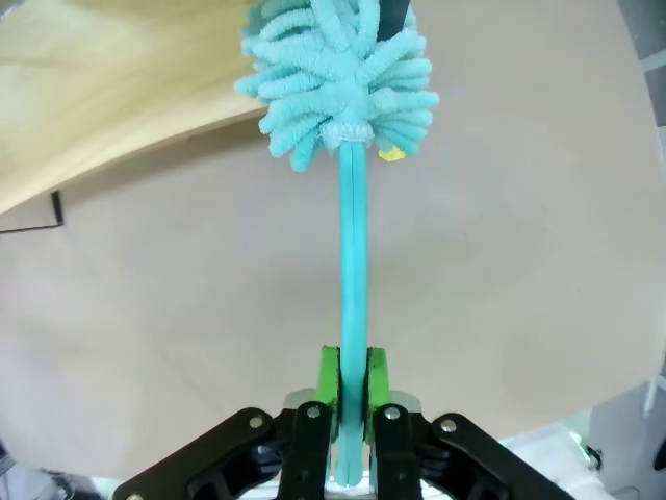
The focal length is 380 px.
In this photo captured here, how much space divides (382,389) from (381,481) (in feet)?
0.142

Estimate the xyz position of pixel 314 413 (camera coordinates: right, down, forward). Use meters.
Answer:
(-0.002, 0.046, 0.108)

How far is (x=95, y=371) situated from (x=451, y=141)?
21.21 inches

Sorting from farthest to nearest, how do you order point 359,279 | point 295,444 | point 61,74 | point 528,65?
point 528,65 → point 61,74 → point 359,279 → point 295,444

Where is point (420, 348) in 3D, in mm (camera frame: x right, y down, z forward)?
(101, 92, 377)

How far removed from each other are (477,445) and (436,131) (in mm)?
311

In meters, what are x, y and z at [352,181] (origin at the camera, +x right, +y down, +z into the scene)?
(0.011, -0.029, 0.137)

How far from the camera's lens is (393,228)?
0.363 metres

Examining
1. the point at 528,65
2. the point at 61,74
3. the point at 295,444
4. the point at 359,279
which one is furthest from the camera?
the point at 528,65

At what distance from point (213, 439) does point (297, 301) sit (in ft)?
0.974

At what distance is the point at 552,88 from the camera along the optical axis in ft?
1.021

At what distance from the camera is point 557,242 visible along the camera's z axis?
335 millimetres

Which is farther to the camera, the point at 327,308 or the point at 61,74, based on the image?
the point at 327,308

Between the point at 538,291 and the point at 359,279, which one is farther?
the point at 538,291

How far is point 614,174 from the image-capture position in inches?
12.22

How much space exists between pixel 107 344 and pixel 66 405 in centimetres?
18.4

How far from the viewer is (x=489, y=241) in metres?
0.348

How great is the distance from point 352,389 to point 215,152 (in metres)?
0.322

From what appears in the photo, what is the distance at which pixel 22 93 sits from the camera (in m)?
0.250

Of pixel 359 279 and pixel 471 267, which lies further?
pixel 471 267

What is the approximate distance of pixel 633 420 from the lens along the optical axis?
3.428 ft

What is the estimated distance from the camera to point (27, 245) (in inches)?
17.88

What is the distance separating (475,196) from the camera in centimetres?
34.4
